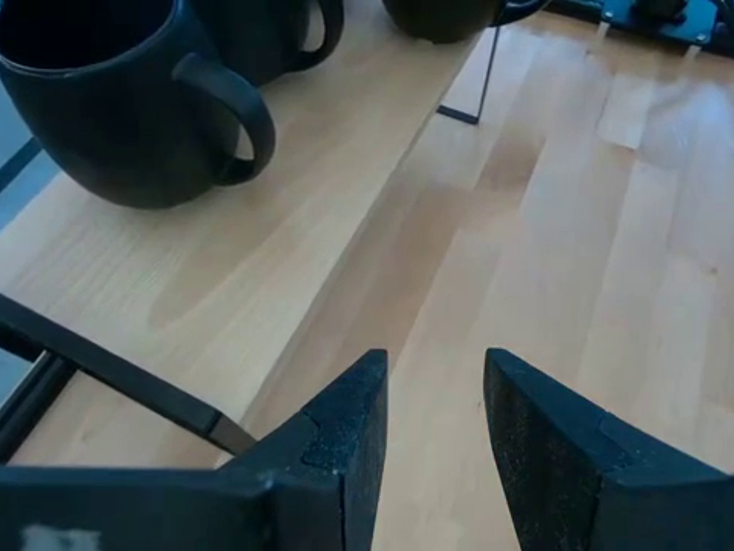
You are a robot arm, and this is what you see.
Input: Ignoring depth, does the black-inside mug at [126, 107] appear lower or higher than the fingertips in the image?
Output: The black-inside mug at [126, 107] is higher in the image.
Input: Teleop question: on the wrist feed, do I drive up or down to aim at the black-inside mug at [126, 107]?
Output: Shift up, then it points at the black-inside mug at [126, 107].
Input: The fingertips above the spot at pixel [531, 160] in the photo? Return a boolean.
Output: False.
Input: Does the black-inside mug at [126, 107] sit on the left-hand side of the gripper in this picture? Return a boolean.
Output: True
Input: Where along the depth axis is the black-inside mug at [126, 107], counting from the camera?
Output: That's 21.7 cm.
